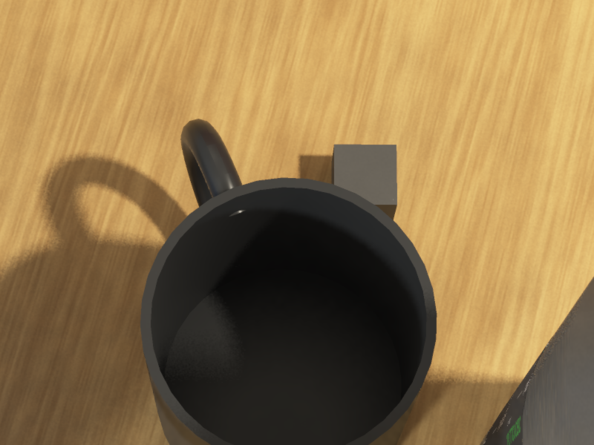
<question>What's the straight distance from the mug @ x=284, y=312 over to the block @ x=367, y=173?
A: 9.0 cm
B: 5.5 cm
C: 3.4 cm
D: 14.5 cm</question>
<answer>B: 5.5 cm</answer>
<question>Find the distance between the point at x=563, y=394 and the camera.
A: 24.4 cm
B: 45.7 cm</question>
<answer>B: 45.7 cm</answer>
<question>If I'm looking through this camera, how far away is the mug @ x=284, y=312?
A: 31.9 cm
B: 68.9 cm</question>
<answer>B: 68.9 cm</answer>
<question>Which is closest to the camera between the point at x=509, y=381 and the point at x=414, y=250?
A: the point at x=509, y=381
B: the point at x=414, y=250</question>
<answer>B: the point at x=414, y=250</answer>
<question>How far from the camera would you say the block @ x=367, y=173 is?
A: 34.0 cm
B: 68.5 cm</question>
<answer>B: 68.5 cm</answer>
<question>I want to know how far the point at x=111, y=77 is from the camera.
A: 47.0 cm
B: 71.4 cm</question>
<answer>B: 71.4 cm</answer>
